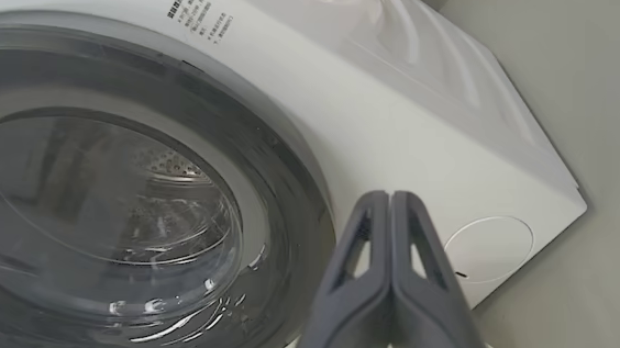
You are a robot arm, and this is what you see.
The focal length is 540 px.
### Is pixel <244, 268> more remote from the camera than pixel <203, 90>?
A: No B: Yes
B

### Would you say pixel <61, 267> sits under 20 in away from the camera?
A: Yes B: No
B

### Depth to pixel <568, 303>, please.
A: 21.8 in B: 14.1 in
A

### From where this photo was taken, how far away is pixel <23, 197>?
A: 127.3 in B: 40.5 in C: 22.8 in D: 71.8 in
C

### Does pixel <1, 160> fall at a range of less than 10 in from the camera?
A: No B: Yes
A

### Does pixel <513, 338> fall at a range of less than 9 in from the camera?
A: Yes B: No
B

